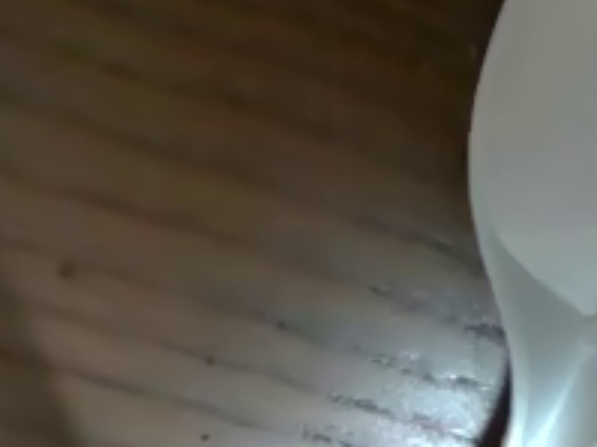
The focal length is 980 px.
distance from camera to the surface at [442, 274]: 8.6 cm
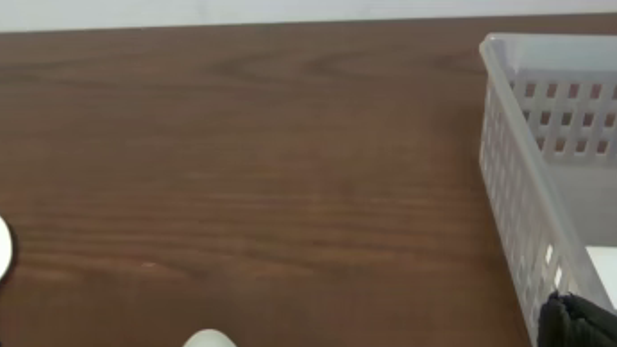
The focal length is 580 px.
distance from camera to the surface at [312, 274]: 33.2 cm
